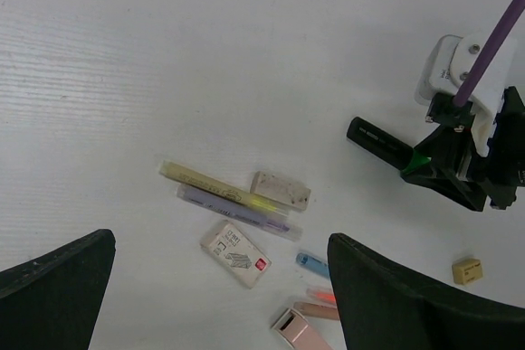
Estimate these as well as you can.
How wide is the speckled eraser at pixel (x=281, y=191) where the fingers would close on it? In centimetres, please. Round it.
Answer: Around 2 cm.
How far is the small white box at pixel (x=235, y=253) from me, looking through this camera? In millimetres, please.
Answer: Around 290 mm.
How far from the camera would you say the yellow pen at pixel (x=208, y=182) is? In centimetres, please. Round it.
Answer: Around 29 cm.
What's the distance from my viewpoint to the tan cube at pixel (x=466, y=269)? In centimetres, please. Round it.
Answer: Around 40 cm.
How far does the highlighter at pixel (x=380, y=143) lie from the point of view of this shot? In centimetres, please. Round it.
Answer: Around 35 cm.
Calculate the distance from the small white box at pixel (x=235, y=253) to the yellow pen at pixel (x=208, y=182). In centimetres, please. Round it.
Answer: Around 6 cm.
